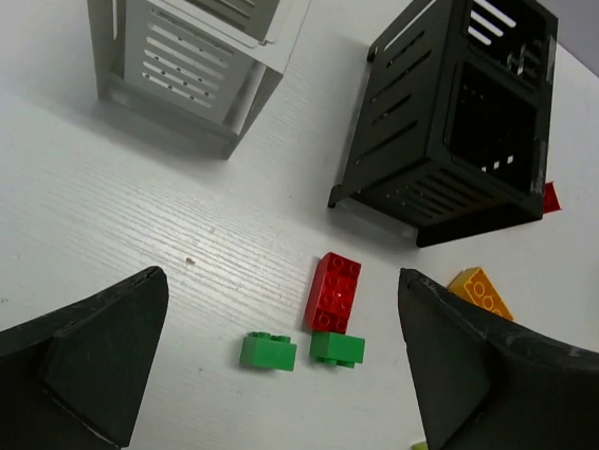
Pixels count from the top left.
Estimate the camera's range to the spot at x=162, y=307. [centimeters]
It's about 14.5 cm away.

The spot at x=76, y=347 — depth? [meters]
It's roughly 0.088 m from the lens.

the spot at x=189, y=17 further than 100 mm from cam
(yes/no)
Yes

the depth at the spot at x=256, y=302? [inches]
Maybe 12.9 in.

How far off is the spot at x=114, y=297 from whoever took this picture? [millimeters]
110 mm, roughly.

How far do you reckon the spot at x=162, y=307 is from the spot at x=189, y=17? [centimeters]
Roughly 15.0 cm.

